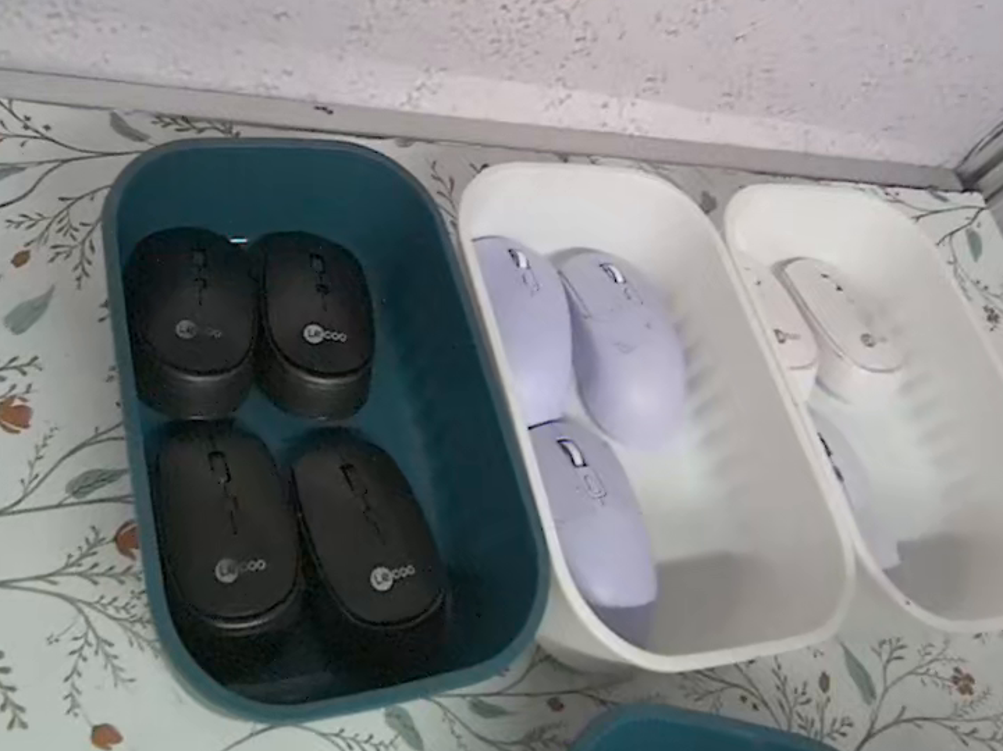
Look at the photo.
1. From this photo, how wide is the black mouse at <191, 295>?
Approximately 2.3 inches
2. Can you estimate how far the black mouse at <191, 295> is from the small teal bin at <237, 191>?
Approximately 2.2 inches
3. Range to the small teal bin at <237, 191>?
Approximately 18.1 inches
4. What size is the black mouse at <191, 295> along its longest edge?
Approximately 3.6 inches
